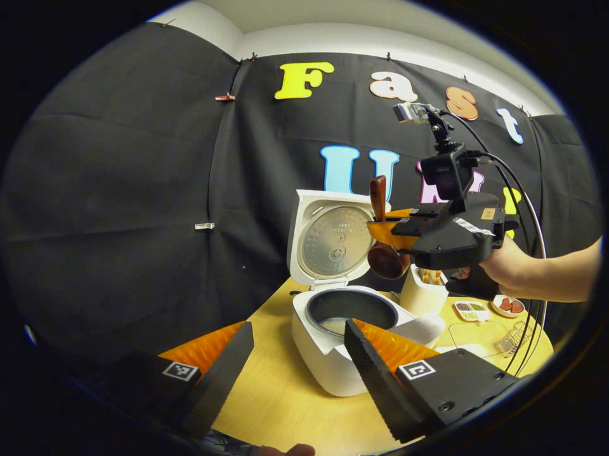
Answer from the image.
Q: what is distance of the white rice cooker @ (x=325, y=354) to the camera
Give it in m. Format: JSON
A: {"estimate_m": 0.259}
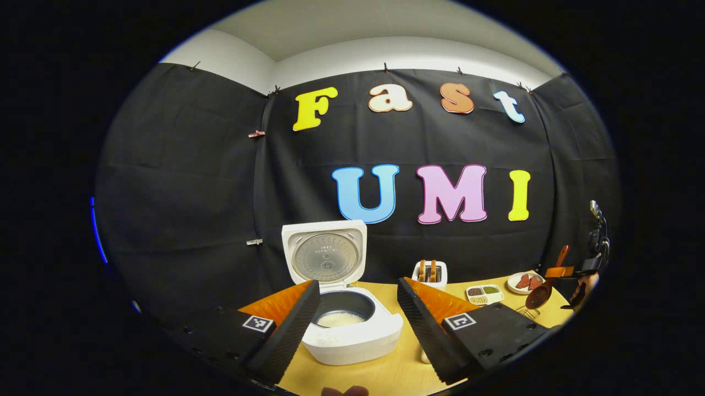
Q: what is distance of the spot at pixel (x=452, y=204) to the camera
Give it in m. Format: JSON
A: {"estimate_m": 0.710}
